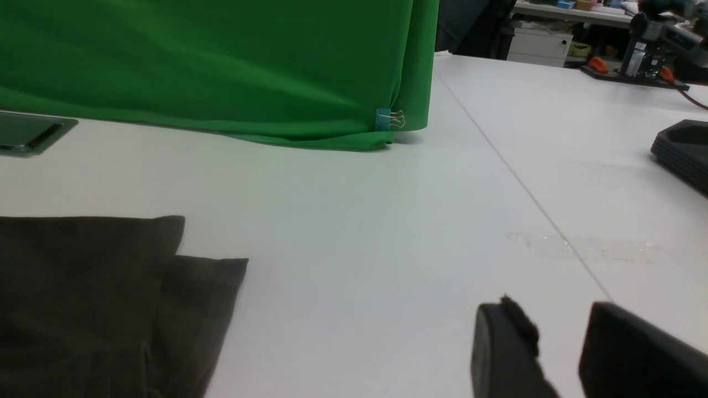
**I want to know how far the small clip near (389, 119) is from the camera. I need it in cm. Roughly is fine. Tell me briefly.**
66cm, roughly.

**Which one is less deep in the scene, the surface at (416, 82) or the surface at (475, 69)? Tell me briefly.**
The surface at (416, 82) is closer to the camera.

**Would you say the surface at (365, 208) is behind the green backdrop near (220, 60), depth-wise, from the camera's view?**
Nope

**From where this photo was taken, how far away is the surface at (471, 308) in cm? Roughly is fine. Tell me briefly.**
39cm from the camera.

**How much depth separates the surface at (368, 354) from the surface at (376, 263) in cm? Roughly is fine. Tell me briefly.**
About 9cm further away.

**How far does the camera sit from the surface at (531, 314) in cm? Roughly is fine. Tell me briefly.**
About 39cm.

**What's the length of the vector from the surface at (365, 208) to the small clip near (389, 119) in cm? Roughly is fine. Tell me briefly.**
Best guess: 20cm.

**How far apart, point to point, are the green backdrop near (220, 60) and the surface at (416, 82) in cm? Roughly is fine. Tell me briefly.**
The distance is about 25cm.

